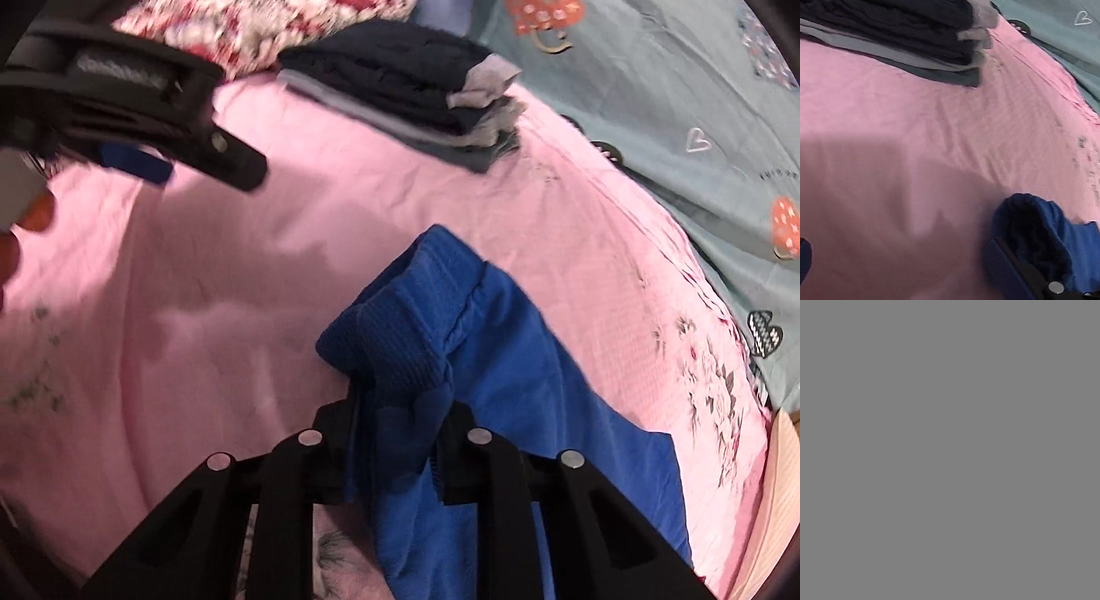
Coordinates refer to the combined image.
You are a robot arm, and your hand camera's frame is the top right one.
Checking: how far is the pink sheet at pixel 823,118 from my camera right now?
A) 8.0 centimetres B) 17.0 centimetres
B) 17.0 centimetres
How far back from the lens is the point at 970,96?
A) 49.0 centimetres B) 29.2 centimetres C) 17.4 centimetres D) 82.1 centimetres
B) 29.2 centimetres
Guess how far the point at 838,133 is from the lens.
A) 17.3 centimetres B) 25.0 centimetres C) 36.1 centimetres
A) 17.3 centimetres
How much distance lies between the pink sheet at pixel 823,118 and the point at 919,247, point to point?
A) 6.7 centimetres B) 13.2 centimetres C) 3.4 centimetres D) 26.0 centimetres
B) 13.2 centimetres
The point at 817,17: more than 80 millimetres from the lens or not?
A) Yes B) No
A) Yes
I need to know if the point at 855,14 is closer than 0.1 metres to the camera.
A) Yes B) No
B) No
